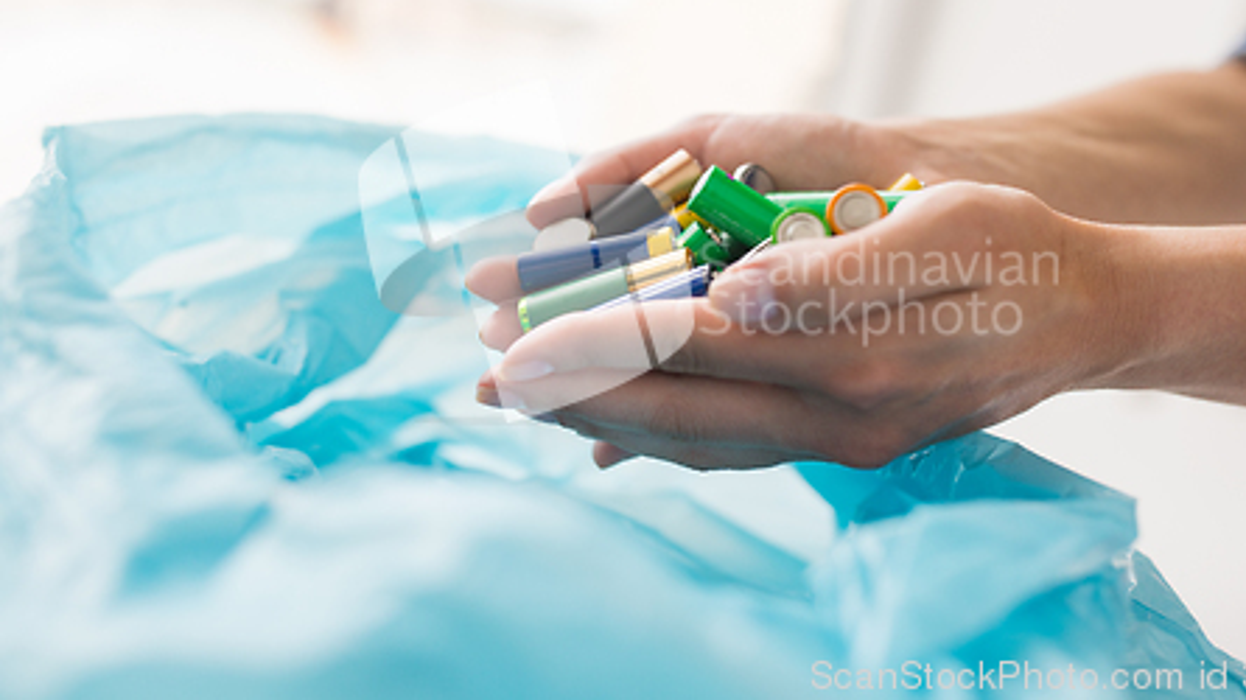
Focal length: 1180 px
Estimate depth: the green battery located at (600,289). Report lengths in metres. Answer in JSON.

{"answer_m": 0.307}

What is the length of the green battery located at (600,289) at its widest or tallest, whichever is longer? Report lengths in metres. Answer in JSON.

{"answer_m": 0.047}

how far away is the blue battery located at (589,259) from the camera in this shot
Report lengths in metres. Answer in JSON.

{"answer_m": 0.334}

